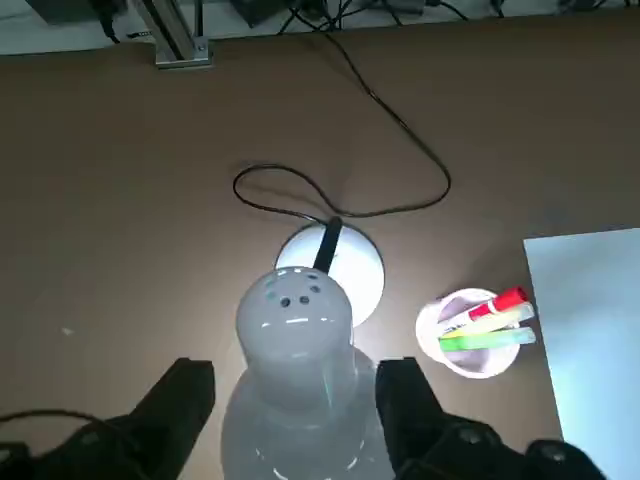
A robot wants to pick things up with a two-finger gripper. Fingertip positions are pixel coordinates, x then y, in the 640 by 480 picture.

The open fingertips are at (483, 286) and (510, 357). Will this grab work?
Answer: No

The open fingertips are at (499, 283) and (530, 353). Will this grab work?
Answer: Yes

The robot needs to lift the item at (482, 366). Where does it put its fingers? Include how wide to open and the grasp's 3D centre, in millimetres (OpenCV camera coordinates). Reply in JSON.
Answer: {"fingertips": [[491, 280], [530, 358]], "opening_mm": 85, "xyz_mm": [190, 76, 390]}

